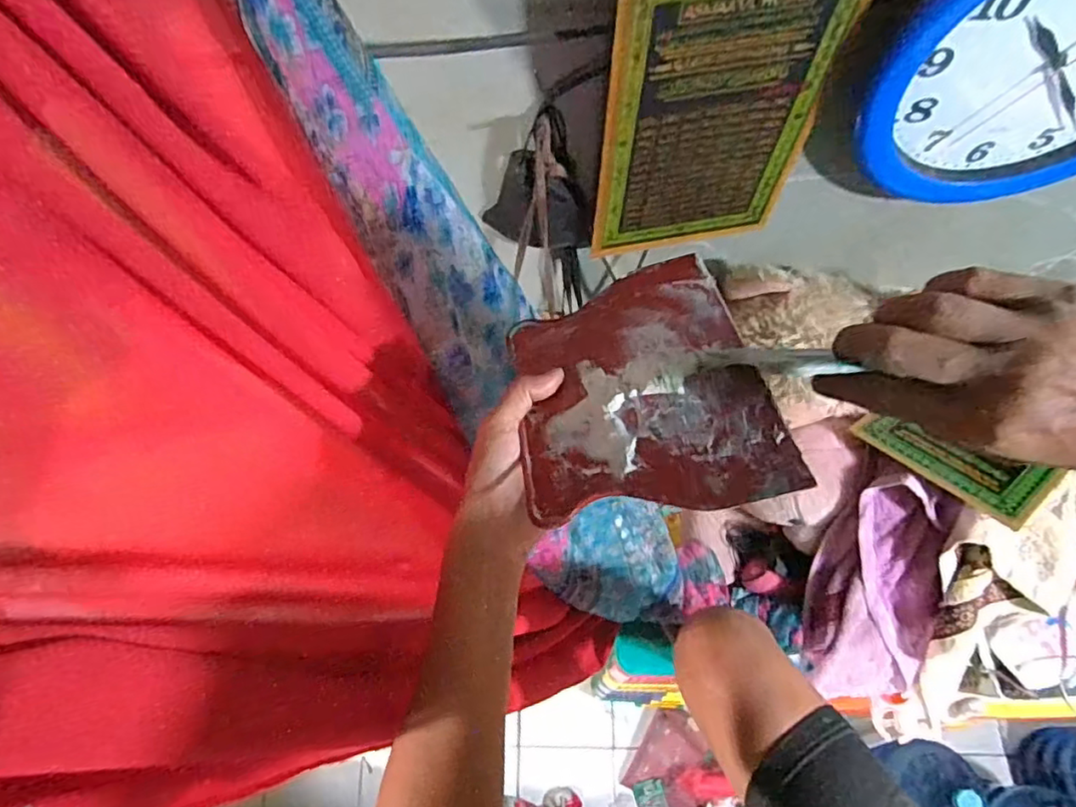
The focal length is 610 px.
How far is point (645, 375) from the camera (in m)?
0.366
